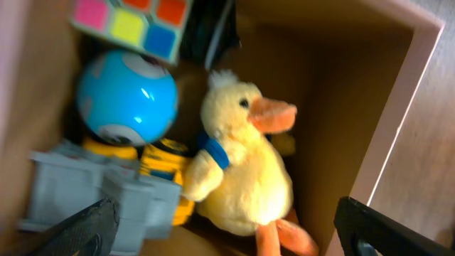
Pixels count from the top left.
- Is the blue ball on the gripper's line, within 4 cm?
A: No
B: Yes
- A: No
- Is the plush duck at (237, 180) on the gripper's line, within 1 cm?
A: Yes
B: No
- B: No
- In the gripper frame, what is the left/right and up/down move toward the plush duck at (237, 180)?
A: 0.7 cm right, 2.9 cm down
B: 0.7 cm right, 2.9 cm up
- A: 0.7 cm right, 2.9 cm down
